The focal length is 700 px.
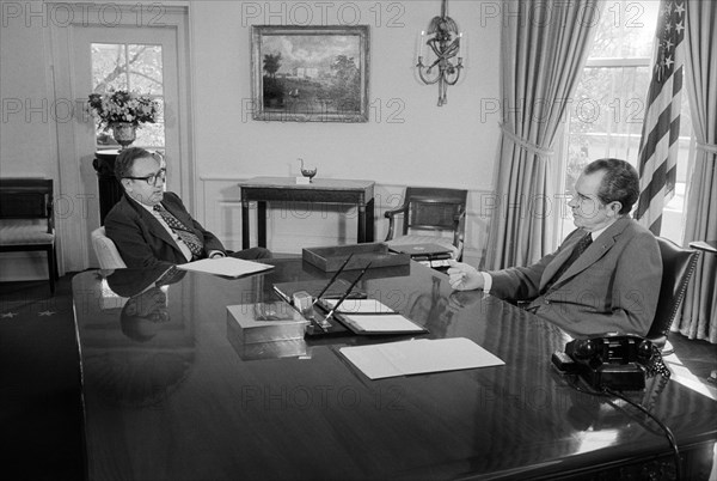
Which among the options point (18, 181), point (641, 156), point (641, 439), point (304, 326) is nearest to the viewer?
point (641, 439)

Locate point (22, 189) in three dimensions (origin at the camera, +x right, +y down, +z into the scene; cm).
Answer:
(-277, -42, 579)

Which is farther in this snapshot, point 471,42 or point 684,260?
point 471,42

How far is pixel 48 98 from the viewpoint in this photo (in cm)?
600

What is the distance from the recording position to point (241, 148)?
6562 mm

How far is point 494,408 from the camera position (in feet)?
5.11

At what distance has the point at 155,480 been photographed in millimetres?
1239

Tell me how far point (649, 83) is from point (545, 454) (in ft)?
13.9

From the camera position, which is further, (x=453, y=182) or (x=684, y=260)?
(x=453, y=182)

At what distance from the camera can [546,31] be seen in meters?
5.52

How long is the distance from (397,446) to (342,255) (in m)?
1.80

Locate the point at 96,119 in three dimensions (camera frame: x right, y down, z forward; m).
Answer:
(-2.34, -1.08, 6.29)

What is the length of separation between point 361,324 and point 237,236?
4761mm

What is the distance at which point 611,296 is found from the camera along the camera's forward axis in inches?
102

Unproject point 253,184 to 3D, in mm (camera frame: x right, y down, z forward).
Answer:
(-887, -472, 5969)

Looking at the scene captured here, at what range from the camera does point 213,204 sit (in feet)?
21.8

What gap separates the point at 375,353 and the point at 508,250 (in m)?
4.28

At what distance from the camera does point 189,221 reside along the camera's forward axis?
154 inches

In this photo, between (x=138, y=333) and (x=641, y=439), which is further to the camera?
(x=138, y=333)

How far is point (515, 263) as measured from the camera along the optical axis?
19.6 ft

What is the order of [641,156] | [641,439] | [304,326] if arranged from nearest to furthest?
1. [641,439]
2. [304,326]
3. [641,156]

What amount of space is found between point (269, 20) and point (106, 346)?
490 cm

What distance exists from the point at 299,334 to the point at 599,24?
4323 mm
